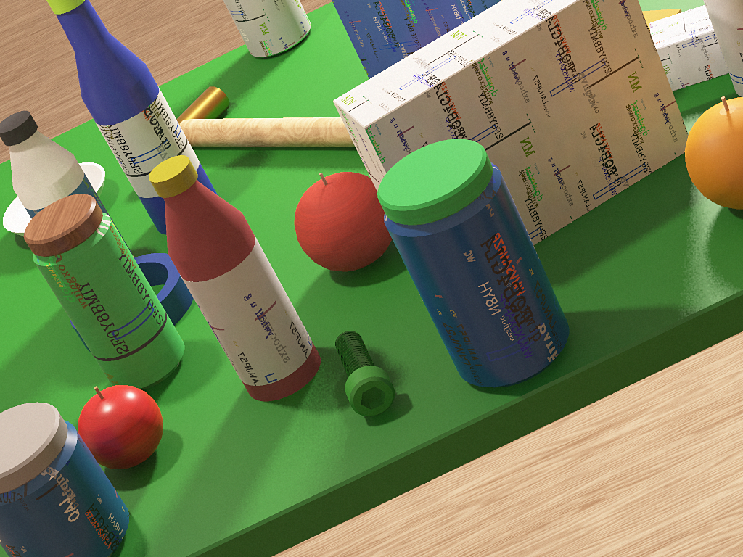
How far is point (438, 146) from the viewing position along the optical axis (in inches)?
45.39

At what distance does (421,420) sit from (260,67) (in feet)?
2.132

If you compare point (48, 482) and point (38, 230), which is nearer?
point (48, 482)

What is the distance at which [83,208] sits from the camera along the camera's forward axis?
4.277 feet

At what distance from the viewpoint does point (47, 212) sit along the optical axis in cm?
132.3

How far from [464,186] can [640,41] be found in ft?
0.785

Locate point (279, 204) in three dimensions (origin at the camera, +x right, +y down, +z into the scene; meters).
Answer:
(-0.077, -0.062, 1.512)

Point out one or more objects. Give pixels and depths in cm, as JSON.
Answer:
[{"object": "bottle", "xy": [234, 285], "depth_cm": 122.7}, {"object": "box", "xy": [531, 104], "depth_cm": 125.7}]

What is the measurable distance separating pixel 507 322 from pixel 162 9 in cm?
355.6

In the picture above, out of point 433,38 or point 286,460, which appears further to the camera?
point 433,38

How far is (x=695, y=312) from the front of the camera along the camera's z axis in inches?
45.82

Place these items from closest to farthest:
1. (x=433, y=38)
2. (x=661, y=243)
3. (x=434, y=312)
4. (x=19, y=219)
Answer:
(x=434, y=312), (x=661, y=243), (x=433, y=38), (x=19, y=219)

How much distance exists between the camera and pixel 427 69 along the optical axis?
124.8 centimetres

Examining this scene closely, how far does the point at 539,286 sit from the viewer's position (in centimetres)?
115.8

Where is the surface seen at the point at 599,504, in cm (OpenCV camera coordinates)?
(30.7, 30.4, 243.7)

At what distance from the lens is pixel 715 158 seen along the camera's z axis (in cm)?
119.3

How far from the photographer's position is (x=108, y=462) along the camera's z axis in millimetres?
1263

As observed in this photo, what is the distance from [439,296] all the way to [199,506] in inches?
8.79
